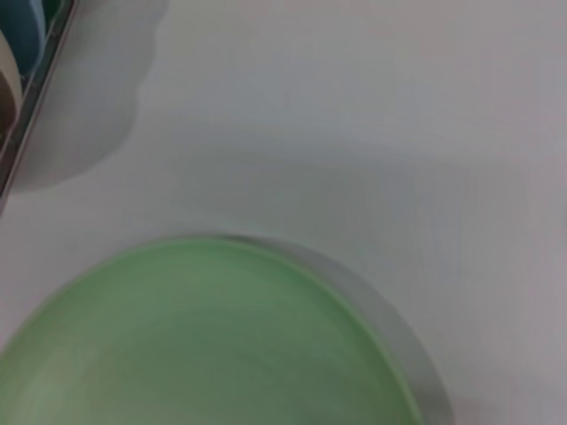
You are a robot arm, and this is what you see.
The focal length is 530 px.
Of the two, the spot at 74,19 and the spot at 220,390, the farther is the spot at 74,19.
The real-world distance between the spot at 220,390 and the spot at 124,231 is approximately 10 centimeters.
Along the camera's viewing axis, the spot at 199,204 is 29 centimeters out.
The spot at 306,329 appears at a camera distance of 26 centimeters.
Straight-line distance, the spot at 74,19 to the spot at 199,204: 14 centimeters.
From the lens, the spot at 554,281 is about 25 centimeters away.
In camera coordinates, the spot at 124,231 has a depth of 30 centimeters.
